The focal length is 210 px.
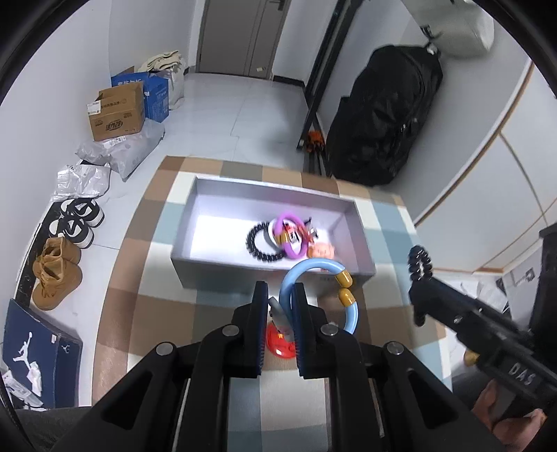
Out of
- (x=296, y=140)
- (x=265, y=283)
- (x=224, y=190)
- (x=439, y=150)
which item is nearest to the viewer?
(x=265, y=283)

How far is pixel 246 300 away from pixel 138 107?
3.227ft

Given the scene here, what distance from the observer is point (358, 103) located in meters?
0.44

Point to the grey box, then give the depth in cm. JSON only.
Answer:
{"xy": [222, 271], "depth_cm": 16.3}

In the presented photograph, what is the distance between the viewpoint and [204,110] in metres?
1.20

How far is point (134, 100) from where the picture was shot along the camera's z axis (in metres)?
0.62

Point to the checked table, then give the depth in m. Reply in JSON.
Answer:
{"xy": [115, 313], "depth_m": 0.157}

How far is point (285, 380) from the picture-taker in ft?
0.54

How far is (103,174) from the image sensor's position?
2.201 ft

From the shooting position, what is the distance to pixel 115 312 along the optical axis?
0.16 meters

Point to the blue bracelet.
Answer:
[313,269]

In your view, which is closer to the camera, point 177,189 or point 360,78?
point 177,189

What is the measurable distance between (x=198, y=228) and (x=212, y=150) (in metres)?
0.87

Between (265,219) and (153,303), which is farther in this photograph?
(265,219)

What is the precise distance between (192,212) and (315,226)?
5.83 inches

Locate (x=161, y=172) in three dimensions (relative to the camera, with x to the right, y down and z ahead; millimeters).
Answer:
(-170, -95, 271)

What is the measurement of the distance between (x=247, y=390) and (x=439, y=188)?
500 mm

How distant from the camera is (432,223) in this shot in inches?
17.90

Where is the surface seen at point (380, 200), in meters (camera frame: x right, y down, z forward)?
(0.183, -0.066, 0.350)

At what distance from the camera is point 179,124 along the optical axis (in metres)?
1.04
